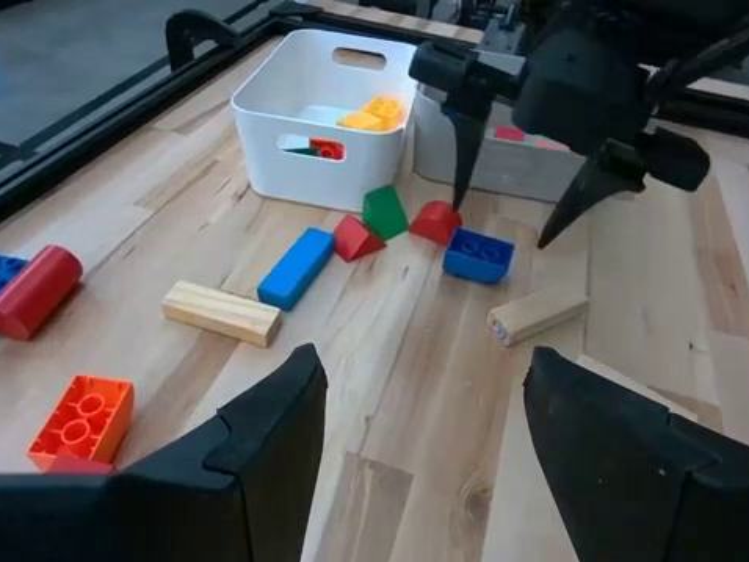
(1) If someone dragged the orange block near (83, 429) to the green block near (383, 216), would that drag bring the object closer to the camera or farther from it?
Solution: Farther
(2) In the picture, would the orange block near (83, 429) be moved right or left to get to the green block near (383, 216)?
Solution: Right
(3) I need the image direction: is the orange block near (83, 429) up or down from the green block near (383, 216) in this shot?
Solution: Down
